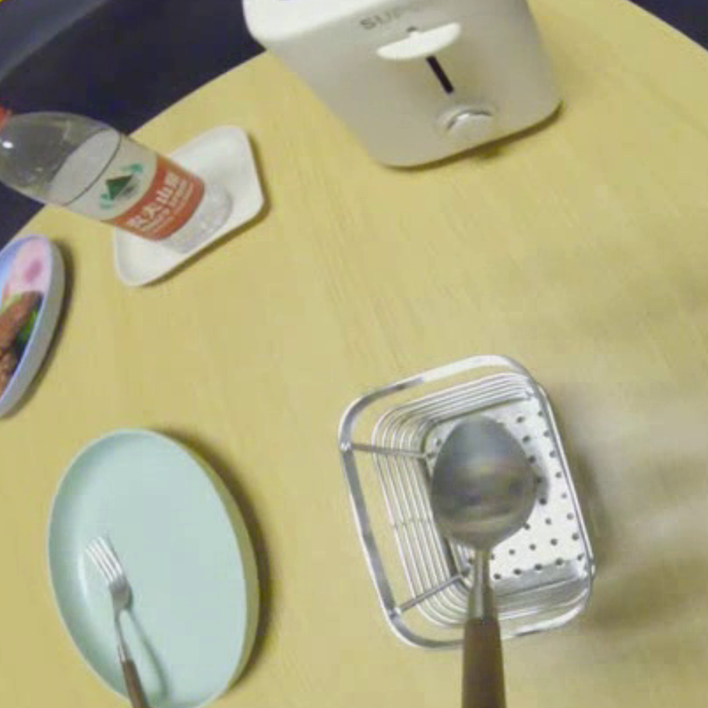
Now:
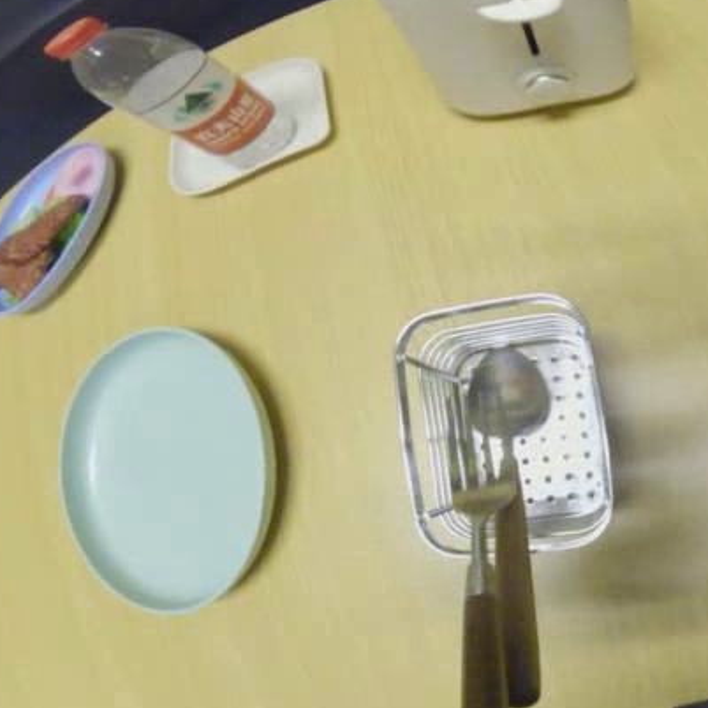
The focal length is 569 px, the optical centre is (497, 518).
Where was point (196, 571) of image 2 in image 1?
[194, 672]
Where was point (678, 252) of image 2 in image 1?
[632, 283]
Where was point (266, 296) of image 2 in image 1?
[223, 382]
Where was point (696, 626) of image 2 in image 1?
out of view
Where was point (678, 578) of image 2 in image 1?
[683, 626]
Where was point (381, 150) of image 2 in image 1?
[314, 217]
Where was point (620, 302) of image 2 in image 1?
[581, 346]
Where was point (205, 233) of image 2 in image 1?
[156, 324]
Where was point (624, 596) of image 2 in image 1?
[628, 653]
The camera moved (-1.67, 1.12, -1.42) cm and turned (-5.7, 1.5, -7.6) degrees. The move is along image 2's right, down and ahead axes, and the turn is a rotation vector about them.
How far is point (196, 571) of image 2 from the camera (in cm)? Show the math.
Same point in image 1: (194, 672)
Lens distortion: too large to triangulate
Depth ≈ 34.2 cm
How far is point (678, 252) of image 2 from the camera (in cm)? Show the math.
Same point in image 1: (632, 283)
Lens distortion: too large to triangulate
Depth ≈ 27.3 cm
